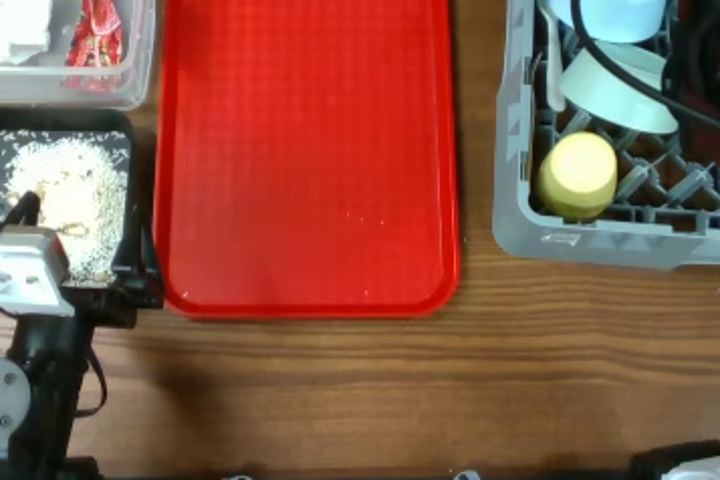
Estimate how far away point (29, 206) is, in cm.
75.3
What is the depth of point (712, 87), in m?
0.495
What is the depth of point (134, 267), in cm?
68.2
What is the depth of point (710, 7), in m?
0.514
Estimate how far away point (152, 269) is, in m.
0.734
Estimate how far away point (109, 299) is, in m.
0.680
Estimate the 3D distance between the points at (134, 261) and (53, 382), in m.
0.104
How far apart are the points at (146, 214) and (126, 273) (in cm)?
6.8
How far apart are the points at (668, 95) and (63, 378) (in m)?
0.460
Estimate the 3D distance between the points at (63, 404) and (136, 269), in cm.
11.0
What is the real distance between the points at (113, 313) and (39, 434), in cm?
10.3
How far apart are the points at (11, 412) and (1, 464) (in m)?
0.032
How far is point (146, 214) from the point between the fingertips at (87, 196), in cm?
5.4
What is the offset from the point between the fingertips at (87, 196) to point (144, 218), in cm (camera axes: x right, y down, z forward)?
5.0, 1.7, -2.1
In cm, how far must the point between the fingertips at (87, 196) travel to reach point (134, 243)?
7.8
